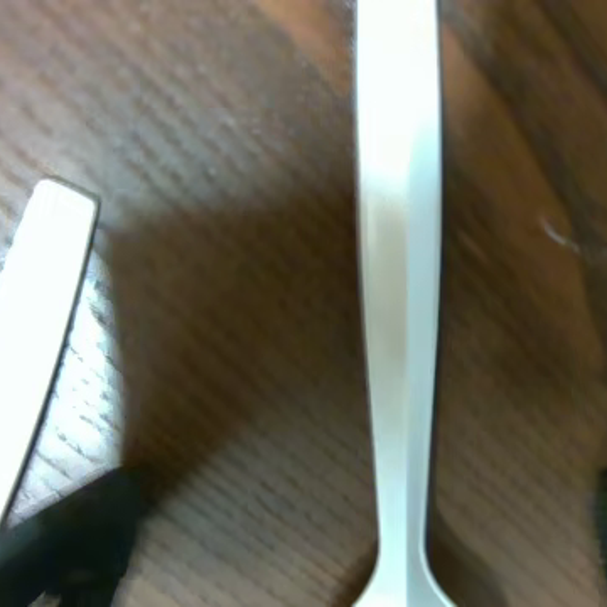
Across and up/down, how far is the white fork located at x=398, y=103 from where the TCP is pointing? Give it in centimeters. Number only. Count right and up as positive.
(0.6, 6.4)
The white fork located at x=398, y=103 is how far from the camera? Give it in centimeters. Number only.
7.5
